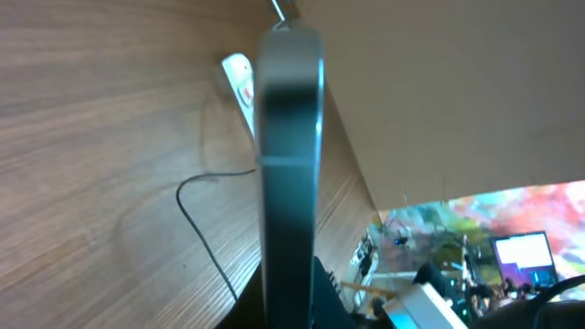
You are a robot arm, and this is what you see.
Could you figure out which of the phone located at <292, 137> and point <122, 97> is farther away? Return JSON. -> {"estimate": "point <122, 97>"}
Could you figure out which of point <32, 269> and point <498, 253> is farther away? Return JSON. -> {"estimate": "point <498, 253>"}
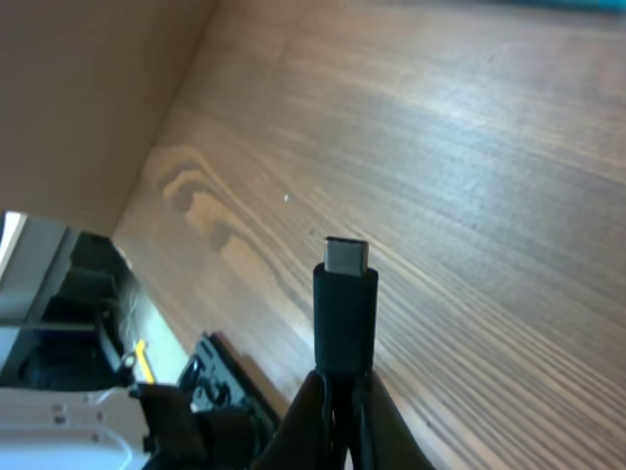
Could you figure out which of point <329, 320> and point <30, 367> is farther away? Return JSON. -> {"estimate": "point <30, 367>"}
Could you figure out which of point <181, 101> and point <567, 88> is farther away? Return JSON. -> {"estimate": "point <181, 101>"}
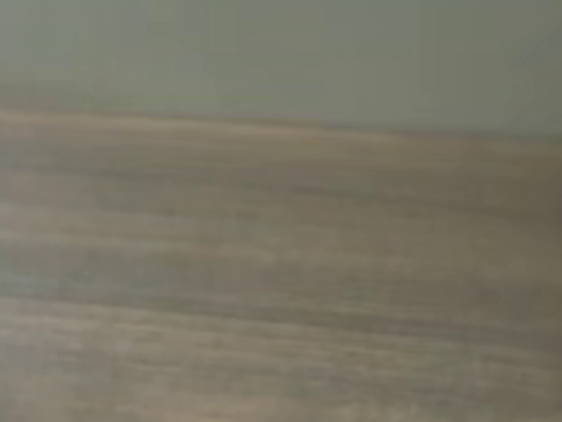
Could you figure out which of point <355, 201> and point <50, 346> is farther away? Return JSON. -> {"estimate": "point <355, 201>"}
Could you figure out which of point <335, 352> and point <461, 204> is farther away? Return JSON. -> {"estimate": "point <461, 204>"}
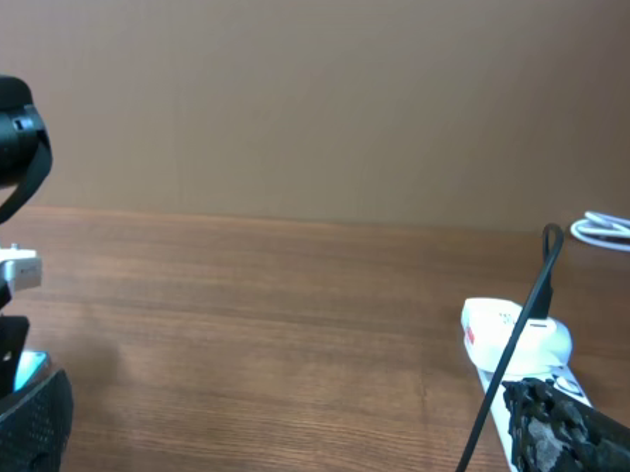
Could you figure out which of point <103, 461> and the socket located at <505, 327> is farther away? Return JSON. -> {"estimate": "socket located at <505, 327>"}
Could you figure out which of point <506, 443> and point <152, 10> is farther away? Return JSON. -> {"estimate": "point <152, 10>"}
